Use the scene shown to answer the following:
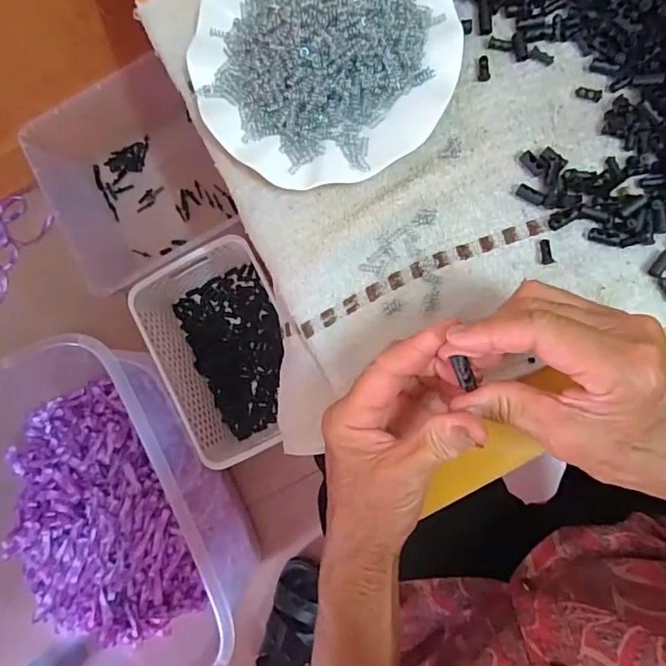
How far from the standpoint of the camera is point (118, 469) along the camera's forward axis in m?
0.803

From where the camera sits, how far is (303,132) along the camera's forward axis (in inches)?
13.57

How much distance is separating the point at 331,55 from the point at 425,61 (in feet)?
0.218

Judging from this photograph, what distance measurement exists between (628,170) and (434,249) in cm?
13.9

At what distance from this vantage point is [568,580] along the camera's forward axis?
0.356m

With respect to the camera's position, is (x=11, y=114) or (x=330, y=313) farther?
(x=11, y=114)

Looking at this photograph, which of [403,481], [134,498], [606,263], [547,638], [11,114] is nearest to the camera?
[403,481]

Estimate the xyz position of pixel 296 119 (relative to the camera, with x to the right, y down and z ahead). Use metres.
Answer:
(-0.025, -0.147, 0.342)

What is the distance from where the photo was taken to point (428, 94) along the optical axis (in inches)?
13.16

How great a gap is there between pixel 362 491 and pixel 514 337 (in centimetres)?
11.5

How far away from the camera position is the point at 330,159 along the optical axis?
0.343 metres

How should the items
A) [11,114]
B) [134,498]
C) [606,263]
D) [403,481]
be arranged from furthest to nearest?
[11,114] > [134,498] > [606,263] > [403,481]

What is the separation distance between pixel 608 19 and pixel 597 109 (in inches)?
2.28

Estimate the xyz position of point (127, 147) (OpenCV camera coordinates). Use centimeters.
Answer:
(-36.3, -33.0, 89.7)

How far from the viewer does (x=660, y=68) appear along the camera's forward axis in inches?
12.43

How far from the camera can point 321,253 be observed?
35.4 cm

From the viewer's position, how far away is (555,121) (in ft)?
1.112

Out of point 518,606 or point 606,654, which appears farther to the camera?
point 518,606

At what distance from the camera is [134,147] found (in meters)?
0.896

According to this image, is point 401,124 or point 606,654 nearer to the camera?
point 606,654

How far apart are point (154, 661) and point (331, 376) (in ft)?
2.176

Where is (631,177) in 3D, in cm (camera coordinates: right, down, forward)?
(20.4, -10.6, 33.2)

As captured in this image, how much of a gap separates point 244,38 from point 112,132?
2.062 ft
